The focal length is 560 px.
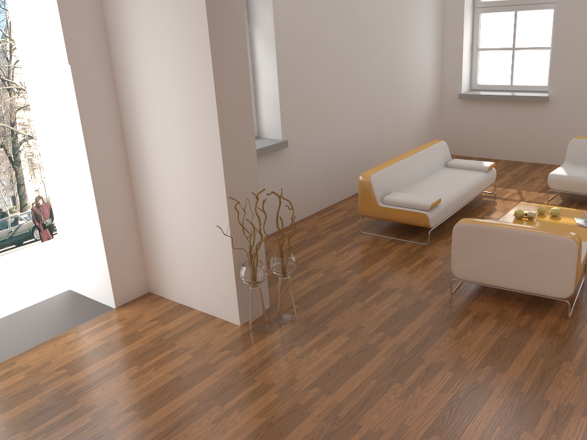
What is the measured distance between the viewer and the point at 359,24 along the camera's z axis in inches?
273

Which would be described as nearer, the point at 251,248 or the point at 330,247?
the point at 251,248

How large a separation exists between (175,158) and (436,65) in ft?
19.1

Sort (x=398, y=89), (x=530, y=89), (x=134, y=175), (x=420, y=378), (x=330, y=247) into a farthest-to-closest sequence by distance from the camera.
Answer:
(x=530, y=89) > (x=398, y=89) > (x=330, y=247) > (x=134, y=175) > (x=420, y=378)

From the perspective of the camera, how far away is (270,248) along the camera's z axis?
585 centimetres

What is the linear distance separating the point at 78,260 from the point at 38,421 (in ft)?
5.83

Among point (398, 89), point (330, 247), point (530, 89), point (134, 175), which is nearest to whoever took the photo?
point (134, 175)

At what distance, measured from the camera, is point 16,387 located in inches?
150

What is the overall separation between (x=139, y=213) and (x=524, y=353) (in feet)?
10.4

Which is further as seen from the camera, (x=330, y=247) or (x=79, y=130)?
(x=330, y=247)

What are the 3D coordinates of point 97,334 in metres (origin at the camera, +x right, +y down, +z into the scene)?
(-1.52, 0.88, 4.40)

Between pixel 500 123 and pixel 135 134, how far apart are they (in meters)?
6.07

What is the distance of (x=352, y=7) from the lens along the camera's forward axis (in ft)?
22.2

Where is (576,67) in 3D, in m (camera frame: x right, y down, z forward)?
(3.90, -2.11, 7.69)

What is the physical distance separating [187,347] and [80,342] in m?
0.85

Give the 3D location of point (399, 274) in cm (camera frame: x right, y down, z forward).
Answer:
(96, 49, 506)

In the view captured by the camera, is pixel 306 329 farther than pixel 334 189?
No

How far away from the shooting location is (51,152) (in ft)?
15.4

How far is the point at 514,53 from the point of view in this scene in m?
8.47

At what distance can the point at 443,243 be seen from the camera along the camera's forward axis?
5663 mm

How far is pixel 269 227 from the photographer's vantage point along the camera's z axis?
622 centimetres

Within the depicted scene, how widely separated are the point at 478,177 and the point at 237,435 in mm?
4562

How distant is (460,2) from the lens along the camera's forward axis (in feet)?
27.6
